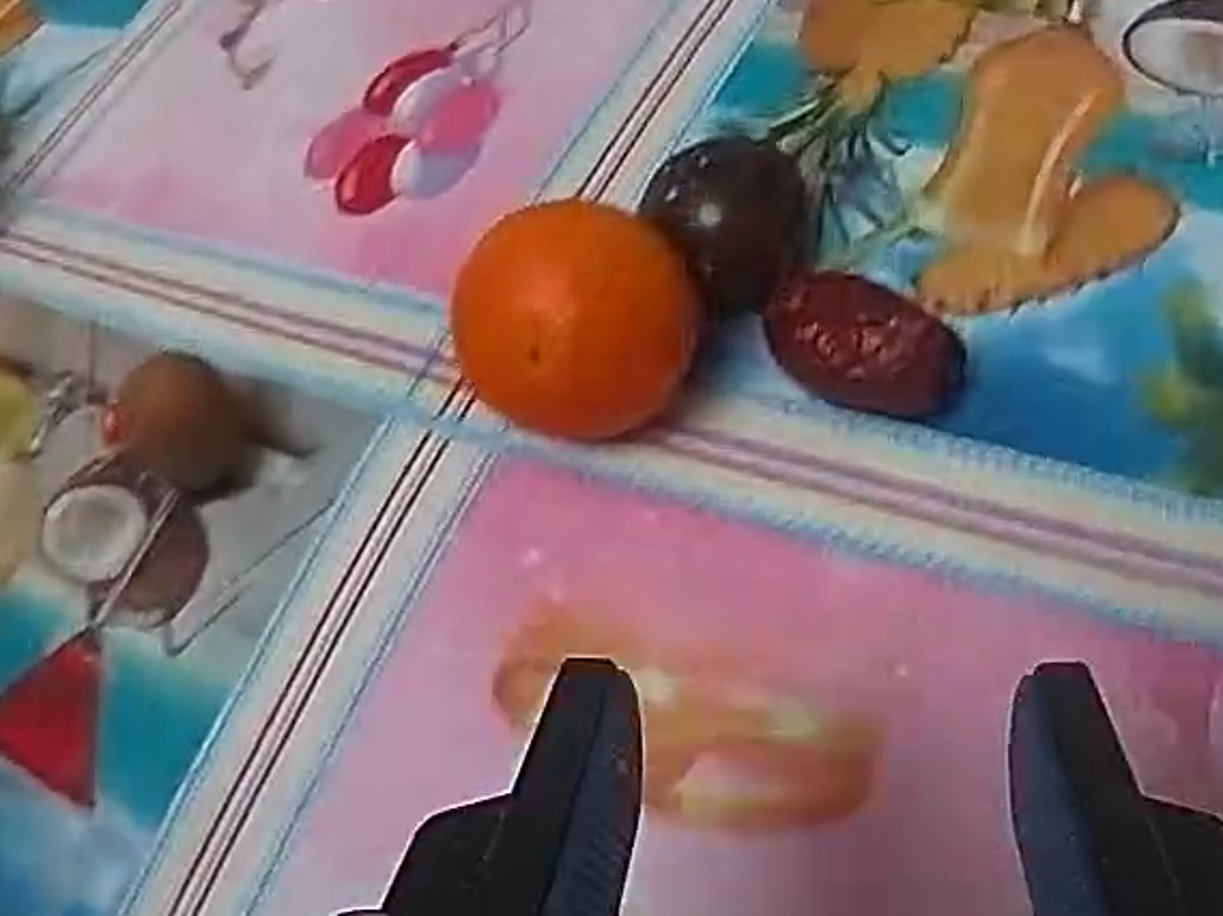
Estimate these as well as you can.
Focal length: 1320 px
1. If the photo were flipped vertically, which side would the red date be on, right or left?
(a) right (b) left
a
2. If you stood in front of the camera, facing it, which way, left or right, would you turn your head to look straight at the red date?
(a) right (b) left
b
